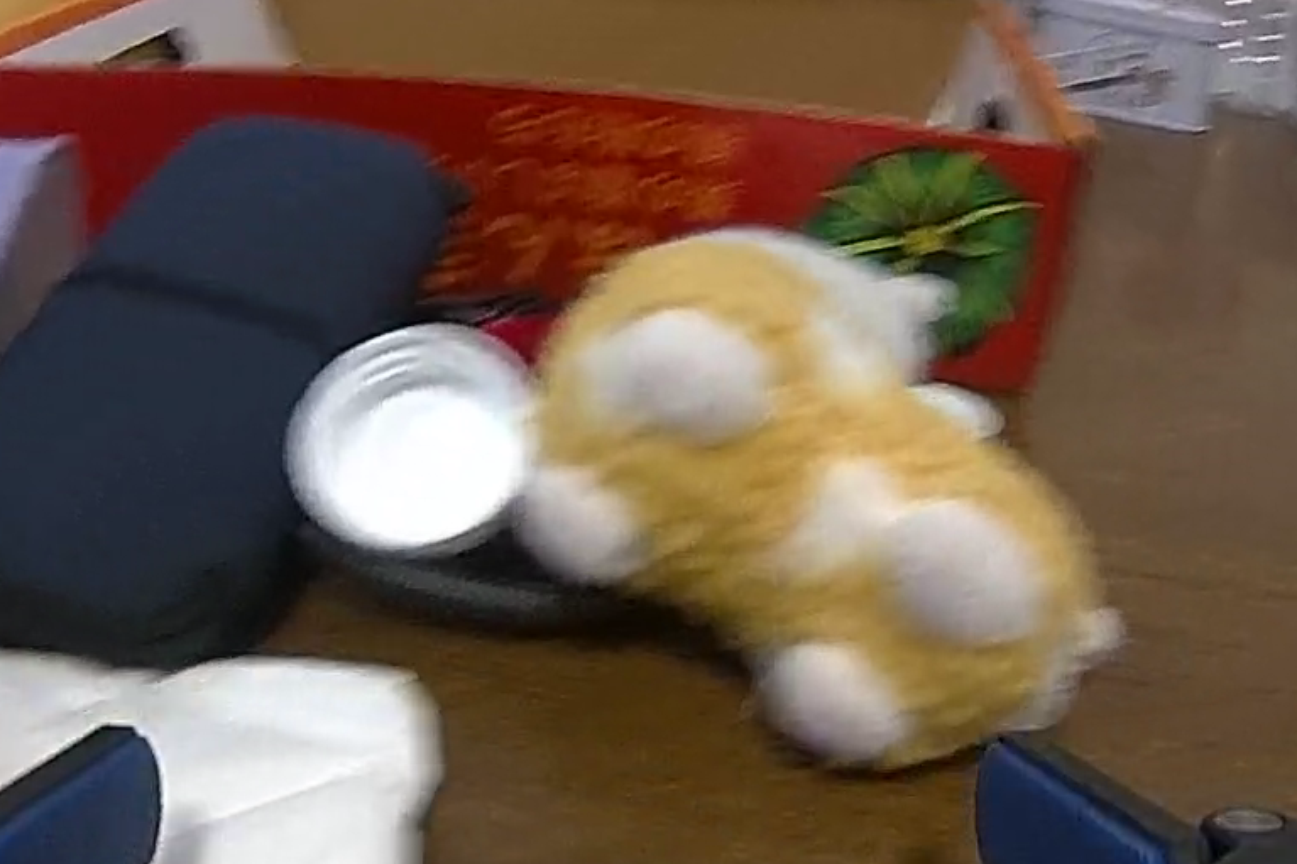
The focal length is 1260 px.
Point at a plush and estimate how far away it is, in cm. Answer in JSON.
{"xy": [805, 474], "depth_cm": 18.8}
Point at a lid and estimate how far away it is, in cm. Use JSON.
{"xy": [418, 438], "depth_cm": 22.4}
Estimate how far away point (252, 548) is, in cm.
20.9
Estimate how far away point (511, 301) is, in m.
0.330
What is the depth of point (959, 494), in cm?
18.2
